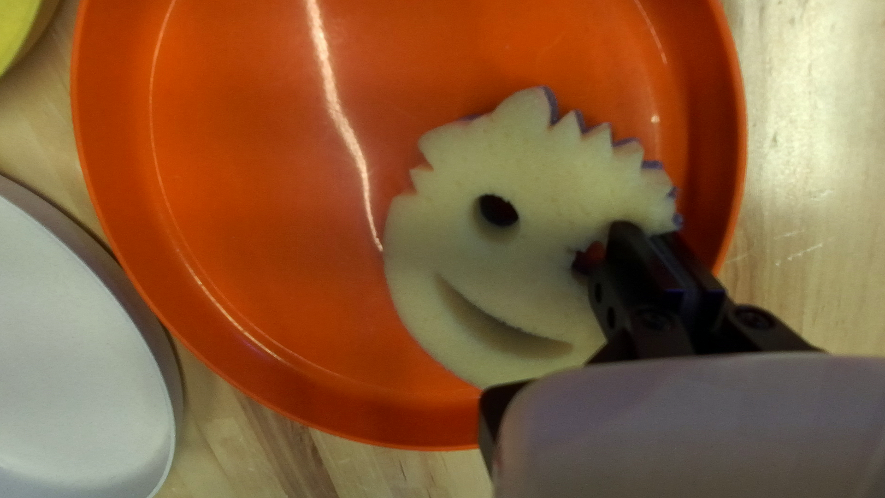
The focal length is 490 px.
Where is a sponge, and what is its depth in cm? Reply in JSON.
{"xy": [545, 175], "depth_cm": 15.0}
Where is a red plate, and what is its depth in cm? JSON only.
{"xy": [249, 138], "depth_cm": 20.5}
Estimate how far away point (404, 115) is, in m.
0.191
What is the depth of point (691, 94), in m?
0.166
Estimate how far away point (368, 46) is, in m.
0.182
